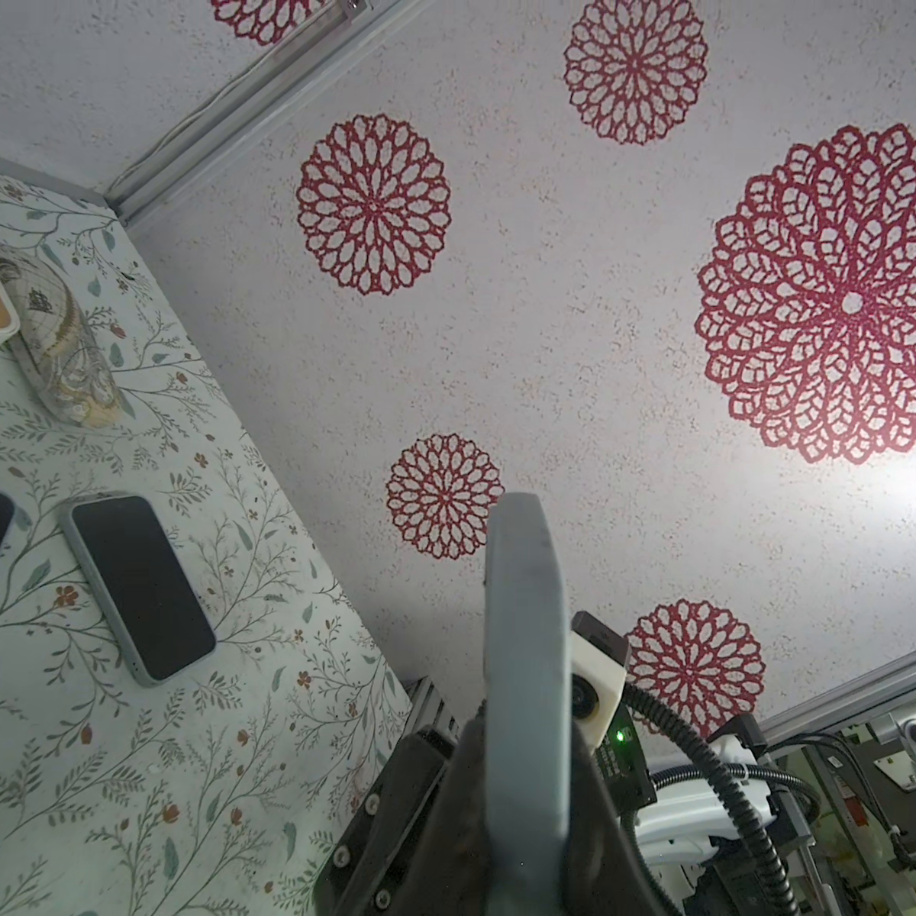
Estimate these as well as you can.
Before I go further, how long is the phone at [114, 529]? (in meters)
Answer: 0.148 meters.
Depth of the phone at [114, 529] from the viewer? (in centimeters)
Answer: 41.8 centimeters.
